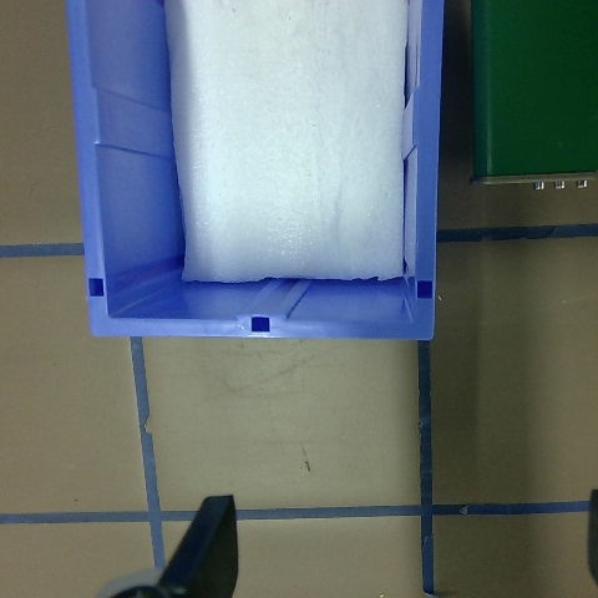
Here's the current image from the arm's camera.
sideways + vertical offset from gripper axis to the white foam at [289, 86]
67 mm left / 181 mm up
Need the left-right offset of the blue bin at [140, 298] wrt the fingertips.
158 mm left
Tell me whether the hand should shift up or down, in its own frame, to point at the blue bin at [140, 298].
up
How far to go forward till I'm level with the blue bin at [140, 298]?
~217 mm
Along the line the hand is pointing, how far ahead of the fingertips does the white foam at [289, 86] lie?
~274 mm
